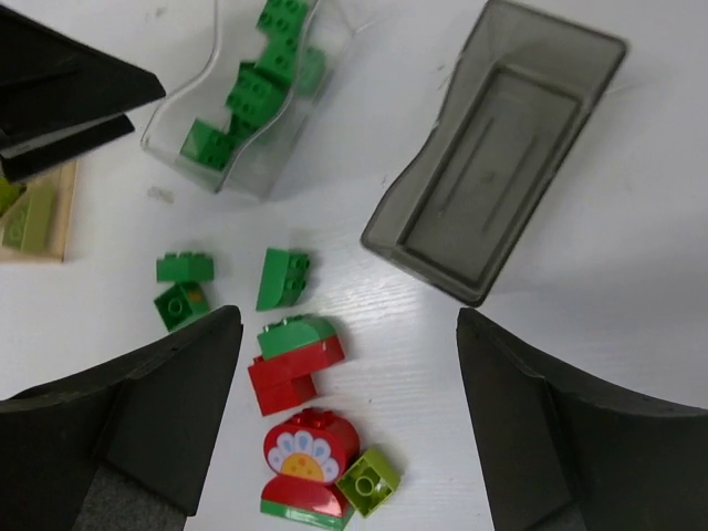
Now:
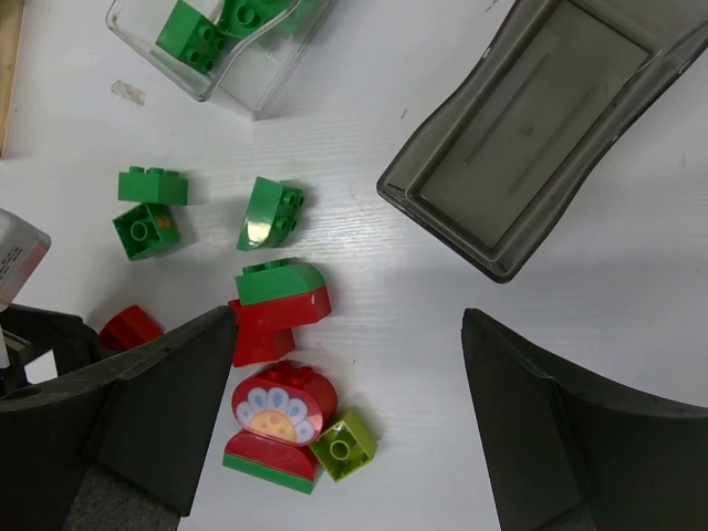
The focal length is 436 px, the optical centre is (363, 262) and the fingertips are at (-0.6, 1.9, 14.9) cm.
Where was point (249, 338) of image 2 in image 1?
[273, 388]
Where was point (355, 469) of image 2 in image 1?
[381, 503]
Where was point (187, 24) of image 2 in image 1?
[203, 137]
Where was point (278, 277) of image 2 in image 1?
[292, 329]
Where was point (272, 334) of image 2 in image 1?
[293, 382]
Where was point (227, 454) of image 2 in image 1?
[263, 500]
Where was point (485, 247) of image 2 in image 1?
[469, 281]
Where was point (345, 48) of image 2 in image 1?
[330, 134]
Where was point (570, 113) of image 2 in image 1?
[521, 159]
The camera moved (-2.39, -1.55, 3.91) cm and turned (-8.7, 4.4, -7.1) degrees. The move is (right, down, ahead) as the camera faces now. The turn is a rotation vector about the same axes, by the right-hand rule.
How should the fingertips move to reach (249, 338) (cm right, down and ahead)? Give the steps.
Same point in image 1: (273, 388)
Lens distortion: small
Without the rotation = (273, 388) rotated by (8.7, -4.4, 7.1) degrees = (230, 307)
Parallax in y = 307 - 338 = -31 px
Pixels from centre = 307 - 262 = 45 px
Depth = (focal length × move down - pixels from centre × move ahead) / parallax = (436 × (-1.55) - 45 × 3.91) / (-31) = (-675.8 - 175.95) / (-31) = -851.75 / (-31) = 27.5 cm
Right of the camera = (x - centre x) × depth / focal length = (249 - 363) × 27.5 / 436 = -7.2 cm
Down from the camera = (y - centre y) × depth / focal length = (338 - 262) × 27.5 / 436 = 4.8 cm
Offset = (right, down, depth) - fingertips = (-7.2, 4.8, 27.5) - (-0.6, 1.9, 14.9) = (-6.6, 2.9, 12.6) cm
If I closed now, would that point be between the fingertips? no
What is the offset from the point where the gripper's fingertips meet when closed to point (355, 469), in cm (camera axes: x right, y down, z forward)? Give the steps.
Same point in image 1: (381, 503)
Lens distortion: small
Without the rotation = (381, 503) rotated by (8.7, -4.4, 7.1) degrees = (323, 422)
Parallax in y = 422 - 469 = -47 px
Pixels from centre = 422 - 262 = 160 px
Depth = (focal length × move down - pixels from centre × move ahead) / parallax = (436 × (-1.55) - 160 × 3.91) / (-47) = (-675.8 - 625.6) / (-47) = -1301.4 / (-47) = 27.7 cm
Right of the camera = (x - centre x) × depth / focal length = (355 - 363) × 27.7 / 436 = -0.5 cm
Down from the camera = (y - centre y) × depth / focal length = (469 - 262) × 27.7 / 436 = 13.2 cm
Offset = (right, down, depth) - fingertips = (-0.5, 13.2, 27.7) - (-0.6, 1.9, 14.9) = (0.1, 11.3, 12.8) cm
If I closed now, would that point be between the fingertips? no
